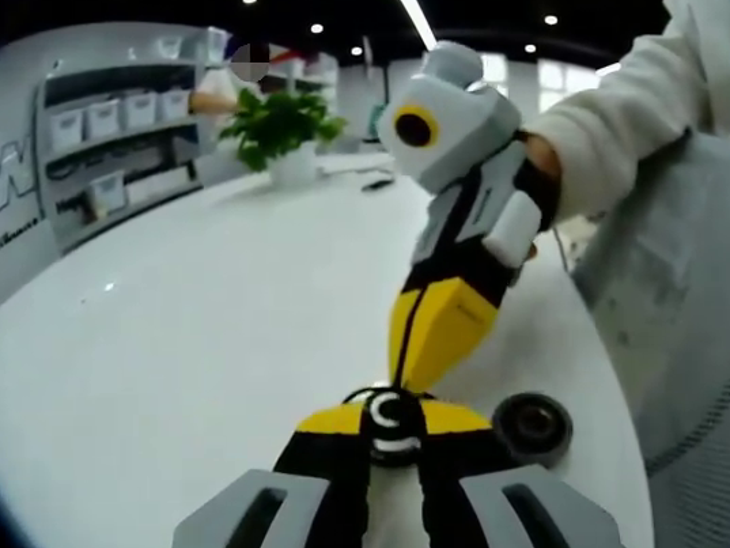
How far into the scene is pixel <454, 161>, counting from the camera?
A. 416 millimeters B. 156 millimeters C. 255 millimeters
B.
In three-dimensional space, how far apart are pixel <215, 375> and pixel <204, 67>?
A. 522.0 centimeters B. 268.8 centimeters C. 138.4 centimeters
B.
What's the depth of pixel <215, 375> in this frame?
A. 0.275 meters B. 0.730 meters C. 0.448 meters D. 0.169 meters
D.
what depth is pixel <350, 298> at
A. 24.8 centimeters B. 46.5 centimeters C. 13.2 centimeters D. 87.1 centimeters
A.
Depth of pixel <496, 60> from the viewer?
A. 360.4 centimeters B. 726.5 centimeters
A.
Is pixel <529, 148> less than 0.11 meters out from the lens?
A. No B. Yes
A.
